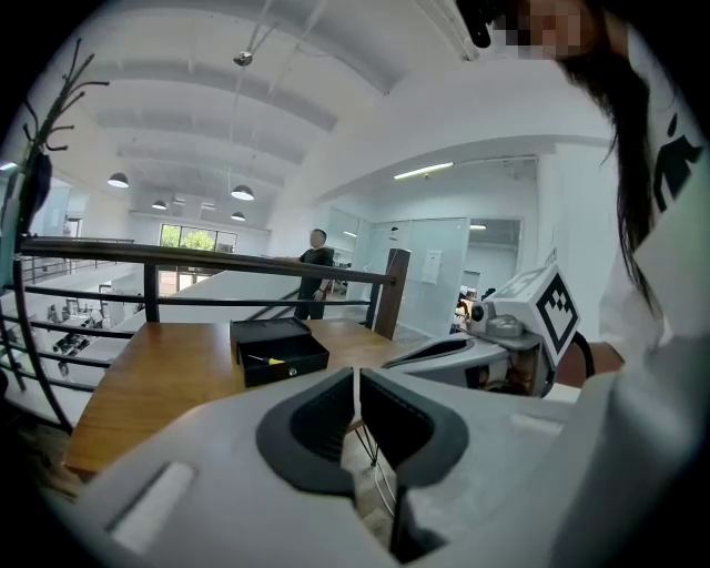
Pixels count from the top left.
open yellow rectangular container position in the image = No open yellow rectangular container in view.
